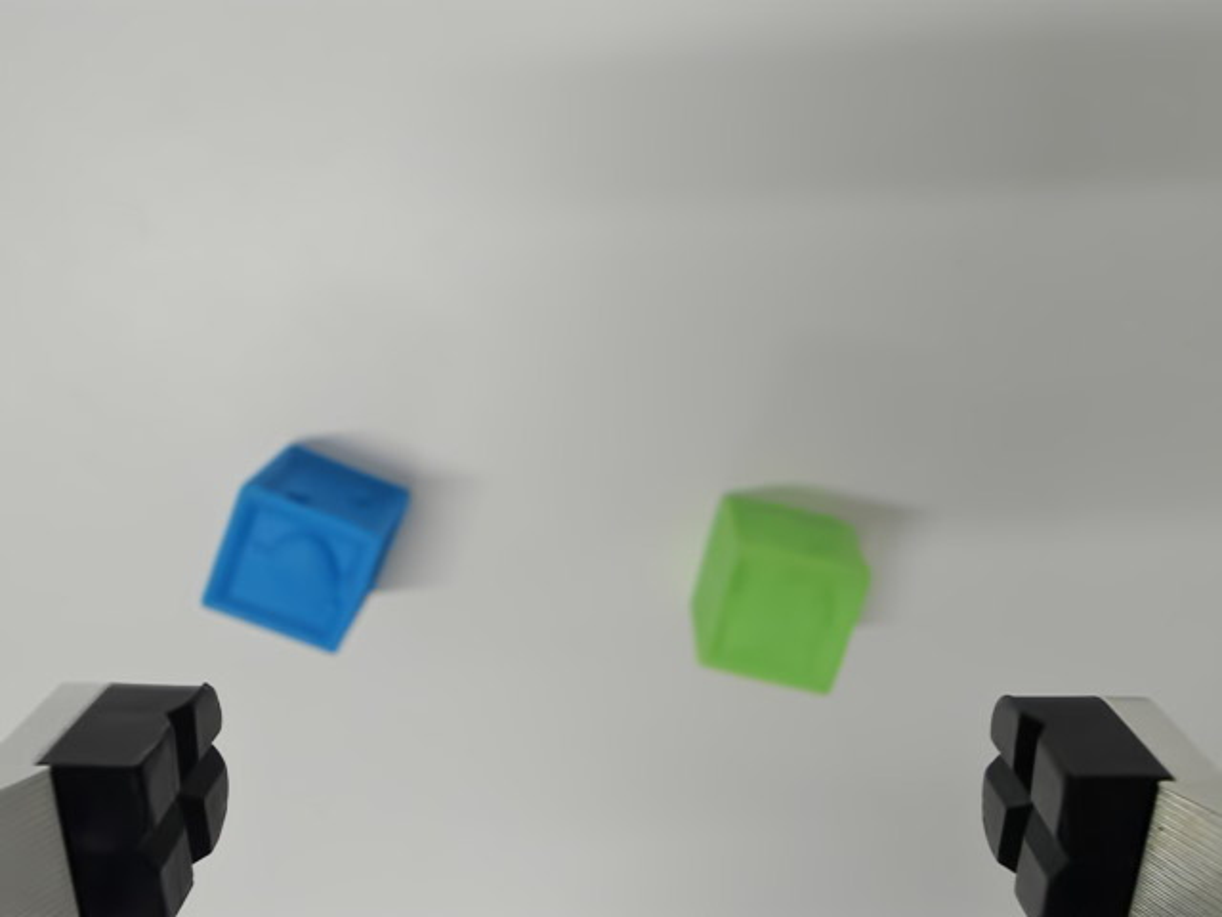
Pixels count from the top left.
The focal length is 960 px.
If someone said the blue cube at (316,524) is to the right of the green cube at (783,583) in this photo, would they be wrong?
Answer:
Yes.
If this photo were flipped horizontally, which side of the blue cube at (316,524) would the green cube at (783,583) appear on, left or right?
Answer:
Left.
